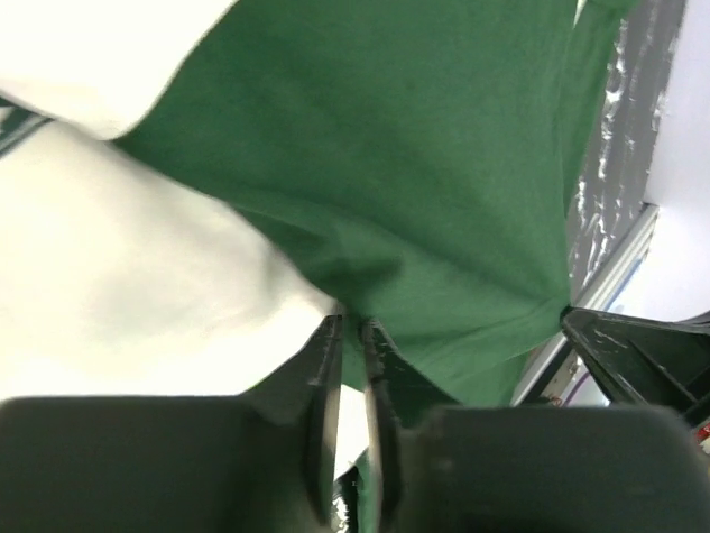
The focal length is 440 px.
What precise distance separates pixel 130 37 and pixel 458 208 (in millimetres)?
135

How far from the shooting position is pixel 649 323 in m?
0.255

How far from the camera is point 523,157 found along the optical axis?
0.700ft

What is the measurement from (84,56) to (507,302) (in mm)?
214

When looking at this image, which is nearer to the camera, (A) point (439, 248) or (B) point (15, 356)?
(B) point (15, 356)

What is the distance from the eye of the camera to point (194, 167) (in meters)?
0.112

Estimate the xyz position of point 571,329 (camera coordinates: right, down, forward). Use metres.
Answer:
(0.130, 0.038, 0.261)

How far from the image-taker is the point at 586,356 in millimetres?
261

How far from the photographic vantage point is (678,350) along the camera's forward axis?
0.816ft

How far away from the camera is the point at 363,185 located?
0.152 m

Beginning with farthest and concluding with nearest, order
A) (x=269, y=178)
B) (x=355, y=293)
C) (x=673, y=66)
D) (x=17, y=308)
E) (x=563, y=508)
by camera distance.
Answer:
(x=673, y=66), (x=355, y=293), (x=269, y=178), (x=17, y=308), (x=563, y=508)

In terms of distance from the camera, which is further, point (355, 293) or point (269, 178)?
point (355, 293)

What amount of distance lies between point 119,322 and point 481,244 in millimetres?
156

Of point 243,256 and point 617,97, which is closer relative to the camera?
point 243,256

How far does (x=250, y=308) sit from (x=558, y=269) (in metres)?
0.202

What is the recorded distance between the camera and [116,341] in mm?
117

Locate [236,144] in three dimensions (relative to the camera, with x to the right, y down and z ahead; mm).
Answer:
(-32, -33, 117)

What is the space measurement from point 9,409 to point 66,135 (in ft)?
0.263

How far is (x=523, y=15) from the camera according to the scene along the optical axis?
17.9cm

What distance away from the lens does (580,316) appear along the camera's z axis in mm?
261

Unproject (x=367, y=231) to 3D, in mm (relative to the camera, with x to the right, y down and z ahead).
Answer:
(4, -12, 156)

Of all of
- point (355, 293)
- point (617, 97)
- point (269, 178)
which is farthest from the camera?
point (617, 97)

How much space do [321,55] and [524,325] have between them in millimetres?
199
